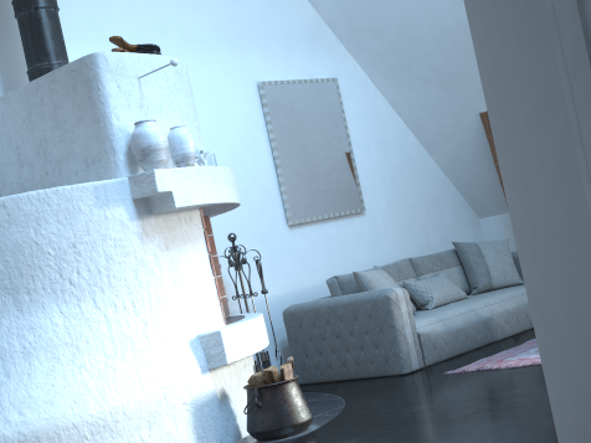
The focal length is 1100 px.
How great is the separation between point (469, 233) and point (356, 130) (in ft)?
5.75

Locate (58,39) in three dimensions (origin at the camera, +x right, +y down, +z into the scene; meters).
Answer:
(-1.51, -1.16, 7.02)

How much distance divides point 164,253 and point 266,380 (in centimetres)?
91

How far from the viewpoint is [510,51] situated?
7.49 ft

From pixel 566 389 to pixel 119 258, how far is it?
3.86 meters

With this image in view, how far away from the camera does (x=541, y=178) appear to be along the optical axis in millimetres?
2243

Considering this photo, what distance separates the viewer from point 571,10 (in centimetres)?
179

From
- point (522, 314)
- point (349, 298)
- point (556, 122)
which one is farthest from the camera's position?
point (522, 314)

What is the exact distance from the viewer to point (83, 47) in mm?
7772

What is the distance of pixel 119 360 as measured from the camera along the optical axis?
5.72 metres

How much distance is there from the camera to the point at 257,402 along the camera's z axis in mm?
6055

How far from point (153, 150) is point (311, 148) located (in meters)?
3.36

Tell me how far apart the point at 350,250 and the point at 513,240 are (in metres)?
2.03

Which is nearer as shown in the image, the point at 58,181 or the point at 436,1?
the point at 58,181

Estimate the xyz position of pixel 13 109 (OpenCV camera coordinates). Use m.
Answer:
(-1.71, -0.67, 6.64)

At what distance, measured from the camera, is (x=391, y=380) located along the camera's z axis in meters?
7.53

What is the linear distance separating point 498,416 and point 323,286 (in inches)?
152

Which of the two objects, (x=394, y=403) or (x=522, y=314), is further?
(x=522, y=314)

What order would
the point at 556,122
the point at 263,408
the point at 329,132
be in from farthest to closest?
the point at 329,132
the point at 263,408
the point at 556,122

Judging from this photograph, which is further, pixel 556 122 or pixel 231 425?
pixel 231 425

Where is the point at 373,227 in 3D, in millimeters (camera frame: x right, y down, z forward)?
(678, 57, 9695)

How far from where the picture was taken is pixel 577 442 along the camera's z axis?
2.40 metres

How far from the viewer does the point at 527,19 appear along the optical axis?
2.11 metres
